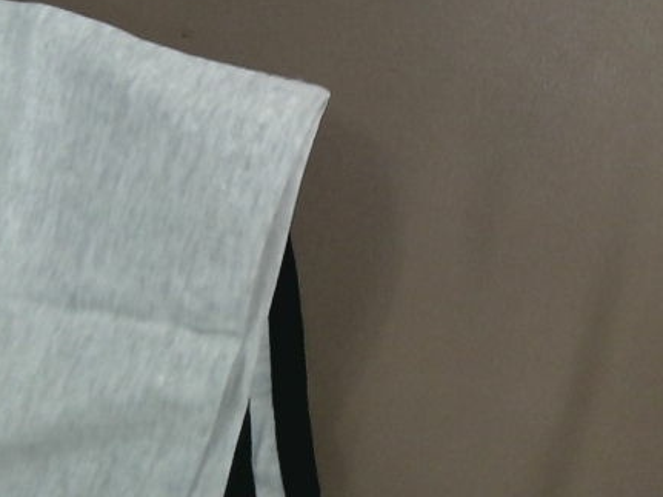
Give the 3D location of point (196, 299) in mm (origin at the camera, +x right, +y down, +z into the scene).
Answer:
(-42, 16, 221)

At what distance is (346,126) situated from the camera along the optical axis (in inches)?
9.50

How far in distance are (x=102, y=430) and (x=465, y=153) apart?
0.490 feet

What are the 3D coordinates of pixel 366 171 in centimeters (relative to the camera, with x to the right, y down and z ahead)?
(1.2, -2.6, 24.1)

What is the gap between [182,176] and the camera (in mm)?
219

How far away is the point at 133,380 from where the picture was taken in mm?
226

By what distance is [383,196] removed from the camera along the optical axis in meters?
0.24

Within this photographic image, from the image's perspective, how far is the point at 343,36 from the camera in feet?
0.79

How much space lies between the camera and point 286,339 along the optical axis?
239mm

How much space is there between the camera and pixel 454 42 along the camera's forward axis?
0.24 m

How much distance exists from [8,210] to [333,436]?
13.0 centimetres

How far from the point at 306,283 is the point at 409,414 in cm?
5.5

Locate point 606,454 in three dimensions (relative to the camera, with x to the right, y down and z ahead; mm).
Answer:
(91, 68, 239)

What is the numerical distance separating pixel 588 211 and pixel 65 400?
0.18 metres

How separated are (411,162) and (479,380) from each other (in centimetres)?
7.6

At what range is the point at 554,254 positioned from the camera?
0.787ft

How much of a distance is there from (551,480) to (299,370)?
90 millimetres

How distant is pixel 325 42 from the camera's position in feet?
0.79
